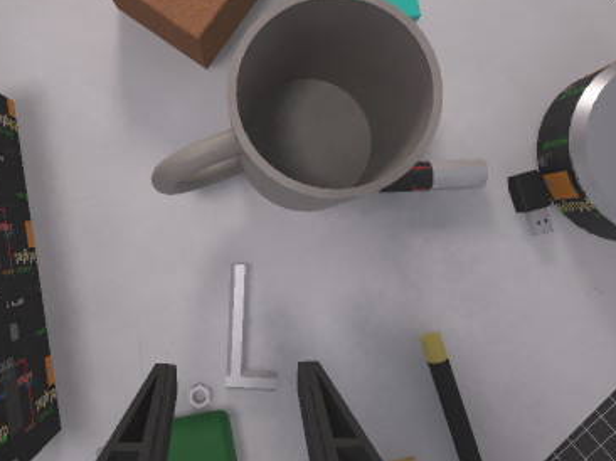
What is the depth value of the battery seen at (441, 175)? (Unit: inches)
9.6 in
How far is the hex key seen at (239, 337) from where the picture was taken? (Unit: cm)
23.9 cm
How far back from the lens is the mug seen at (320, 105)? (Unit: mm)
248 mm
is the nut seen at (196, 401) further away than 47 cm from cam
nope
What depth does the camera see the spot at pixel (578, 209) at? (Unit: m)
0.247 m
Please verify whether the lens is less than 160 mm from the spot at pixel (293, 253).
nope
